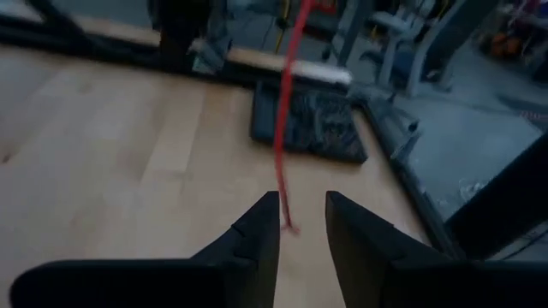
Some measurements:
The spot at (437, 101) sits 2.875 meters from the camera.
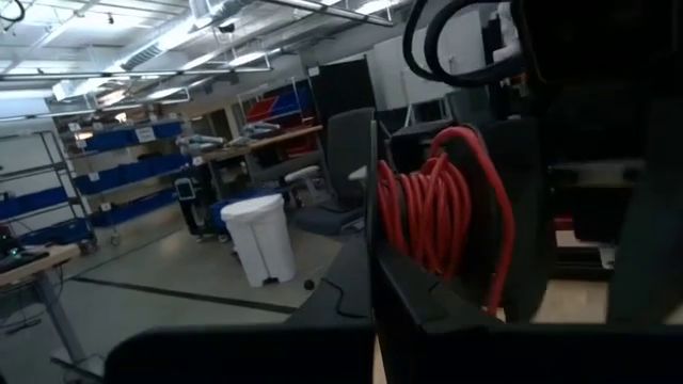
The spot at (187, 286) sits 2.849 meters from the camera.
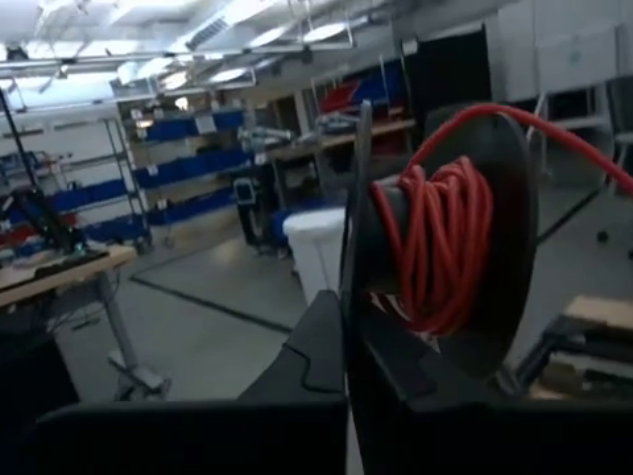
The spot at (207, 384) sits 2.151 meters from the camera.
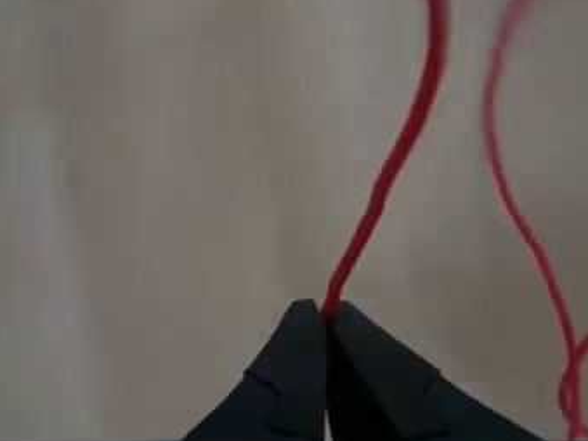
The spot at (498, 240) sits 0.163 meters from the camera.
